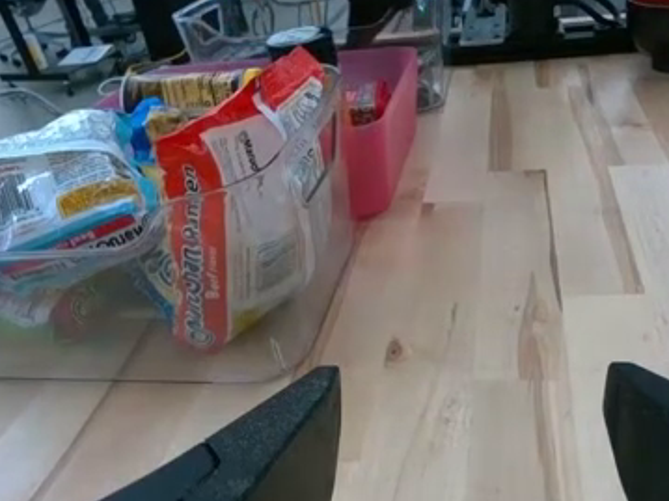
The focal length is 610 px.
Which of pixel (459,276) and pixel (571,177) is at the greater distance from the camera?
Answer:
The farther one is pixel (571,177).
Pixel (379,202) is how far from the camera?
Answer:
Its depth is about 416 millimetres.
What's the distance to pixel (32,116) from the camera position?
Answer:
Its depth is about 407 millimetres.
